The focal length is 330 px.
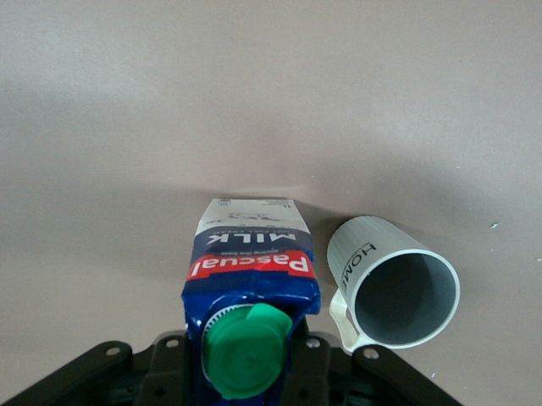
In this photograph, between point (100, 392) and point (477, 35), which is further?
point (477, 35)

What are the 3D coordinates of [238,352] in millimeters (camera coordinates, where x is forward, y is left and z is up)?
(113, 12, -50)

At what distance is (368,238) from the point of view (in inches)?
10.33

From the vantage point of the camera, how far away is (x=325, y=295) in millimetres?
335

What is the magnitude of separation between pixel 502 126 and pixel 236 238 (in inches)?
11.26

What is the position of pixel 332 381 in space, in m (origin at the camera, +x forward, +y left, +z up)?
(0.106, -0.019, -0.057)

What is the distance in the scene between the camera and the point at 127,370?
0.107 m

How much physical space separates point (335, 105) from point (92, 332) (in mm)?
325

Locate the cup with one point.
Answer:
(393, 283)

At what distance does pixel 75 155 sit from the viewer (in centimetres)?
28.7

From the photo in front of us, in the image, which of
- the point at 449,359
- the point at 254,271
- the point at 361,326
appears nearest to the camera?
the point at 254,271

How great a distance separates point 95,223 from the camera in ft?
0.994

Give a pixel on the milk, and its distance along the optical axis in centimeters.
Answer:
(251,271), 13.1 centimeters

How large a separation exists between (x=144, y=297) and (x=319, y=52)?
0.281 m

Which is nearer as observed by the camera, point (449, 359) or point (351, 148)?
point (351, 148)

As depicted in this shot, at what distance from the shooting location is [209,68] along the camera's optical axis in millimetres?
277

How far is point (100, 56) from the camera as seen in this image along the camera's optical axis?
27.0 cm

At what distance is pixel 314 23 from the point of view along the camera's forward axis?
0.273m

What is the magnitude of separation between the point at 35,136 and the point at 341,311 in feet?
1.066
